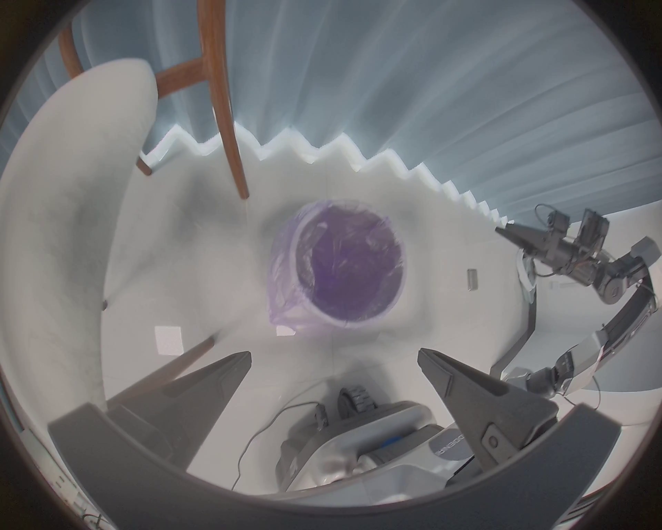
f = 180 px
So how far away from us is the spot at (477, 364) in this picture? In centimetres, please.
About 77.7 cm.

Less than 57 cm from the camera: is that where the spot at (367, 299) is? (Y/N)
Y.

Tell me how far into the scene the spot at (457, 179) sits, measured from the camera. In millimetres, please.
About 751 mm.

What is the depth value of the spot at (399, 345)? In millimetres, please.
About 598 mm.

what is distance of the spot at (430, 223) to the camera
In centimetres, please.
About 74.0 cm.

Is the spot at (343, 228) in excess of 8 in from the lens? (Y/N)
Y.

